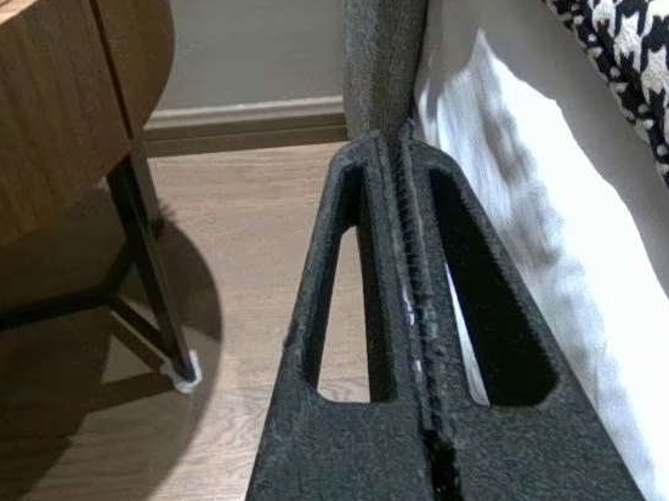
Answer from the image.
From the look of it, the white sheet at pixel (x=619, y=332) is 0.34 metres from the camera.
The spot at pixel (x=594, y=245) appears at a camera distance of 0.36 metres.
The spot at pixel (x=266, y=147) is more remote from the camera than the spot at pixel (x=577, y=127) by 0.75 metres.
Comparing the spot at pixel (x=613, y=87) and the spot at pixel (x=149, y=415), the more distant object is the spot at pixel (x=149, y=415).
Relative to the camera, the spot at pixel (x=309, y=75) sits at a depth of 1.04 metres.
The range from the camera to the spot at pixel (x=271, y=307) is 1.00 metres.
The distance separating the white sheet at pixel (x=619, y=332) and the spot at pixel (x=577, y=127) is roughly 0.10 metres.
From the spot at pixel (x=266, y=147) to the spot at pixel (x=309, y=75) it is 0.15 metres.
